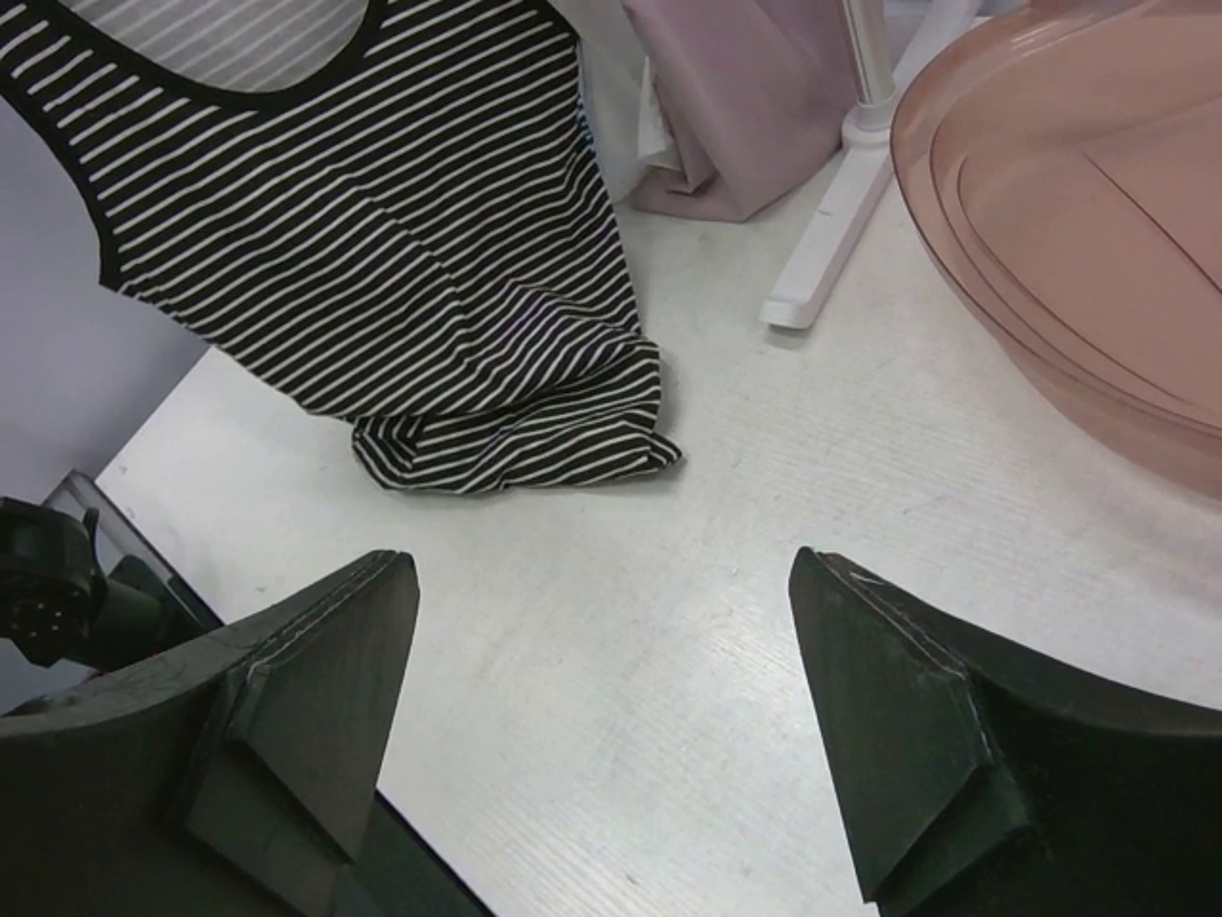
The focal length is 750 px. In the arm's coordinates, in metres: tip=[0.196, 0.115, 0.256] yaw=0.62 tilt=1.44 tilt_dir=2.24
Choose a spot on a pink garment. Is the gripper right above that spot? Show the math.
Pink garment: pixel (757, 94)
Where the gripper would land: (820, 769)
Offset right in the image: about 0.034 m, after correcting for the viewing angle (in raw pixels, the point is left of the landing spot)
Offset up in the image: about 0.397 m
Image right, in the arm's axes = (cos(yaw), sin(yaw)) = (cos(0.62), sin(0.62)) = (0.814, 0.581)
Image up, in the arm's axes = (-sin(yaw), cos(yaw)) = (-0.581, 0.814)
Move = offset right * image right + offset up * image up = 0.034 * (0.814, 0.581) + 0.397 * (-0.581, 0.814) = (-0.203, 0.343) m
New position = tip + move = (0.196, 0.115) + (-0.203, 0.343) = (-0.007, 0.458) m
Distance to move = sqrt((-0.203)^2 + 0.343^2) = 0.399 m
Lined up (within 0.02 m)? 0.399 >= 0.02, so no
